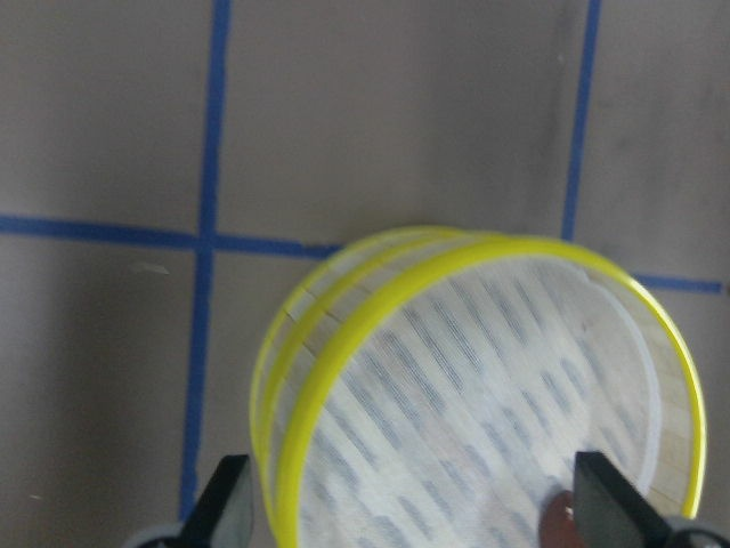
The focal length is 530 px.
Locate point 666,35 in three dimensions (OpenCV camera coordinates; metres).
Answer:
(0.217, -0.173, 0.384)

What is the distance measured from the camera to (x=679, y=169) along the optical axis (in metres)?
0.40

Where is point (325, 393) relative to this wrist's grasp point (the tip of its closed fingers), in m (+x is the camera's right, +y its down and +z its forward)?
(-0.029, -0.011, 0.049)

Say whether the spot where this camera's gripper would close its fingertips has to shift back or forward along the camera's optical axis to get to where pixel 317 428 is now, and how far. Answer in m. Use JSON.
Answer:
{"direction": "forward", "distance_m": 0.083}

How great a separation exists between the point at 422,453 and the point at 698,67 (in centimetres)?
35.6

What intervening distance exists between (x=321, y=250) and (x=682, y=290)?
293 millimetres

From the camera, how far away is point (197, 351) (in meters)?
0.31

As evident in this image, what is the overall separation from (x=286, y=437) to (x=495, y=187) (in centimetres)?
22.4

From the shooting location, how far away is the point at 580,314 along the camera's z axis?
279 millimetres

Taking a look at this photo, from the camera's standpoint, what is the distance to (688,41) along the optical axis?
390 millimetres

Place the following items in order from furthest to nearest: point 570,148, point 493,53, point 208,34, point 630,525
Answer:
1. point 570,148
2. point 493,53
3. point 208,34
4. point 630,525

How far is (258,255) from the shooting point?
1.031 ft

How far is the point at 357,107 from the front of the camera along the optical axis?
32.2 centimetres

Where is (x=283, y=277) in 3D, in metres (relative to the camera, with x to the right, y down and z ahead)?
(-0.053, 0.003, 0.320)

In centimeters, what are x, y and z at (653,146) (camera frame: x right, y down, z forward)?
(21.0, -9.4, 39.1)

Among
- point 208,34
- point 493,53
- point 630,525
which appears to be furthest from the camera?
point 493,53

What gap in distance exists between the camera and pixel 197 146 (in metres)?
0.30

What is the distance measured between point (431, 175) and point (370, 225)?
0.05 meters

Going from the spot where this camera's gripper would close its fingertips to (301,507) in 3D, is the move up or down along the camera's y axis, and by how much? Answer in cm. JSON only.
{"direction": "down", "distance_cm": 4.9}

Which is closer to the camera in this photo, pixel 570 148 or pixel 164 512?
pixel 164 512

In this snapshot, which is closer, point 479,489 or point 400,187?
point 479,489

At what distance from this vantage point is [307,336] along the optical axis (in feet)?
0.81

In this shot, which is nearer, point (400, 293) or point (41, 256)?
point (400, 293)

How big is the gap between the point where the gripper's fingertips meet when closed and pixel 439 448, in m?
0.11

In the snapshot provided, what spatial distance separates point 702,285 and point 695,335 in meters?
0.04

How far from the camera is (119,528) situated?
308mm

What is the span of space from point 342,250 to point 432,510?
15.5 cm
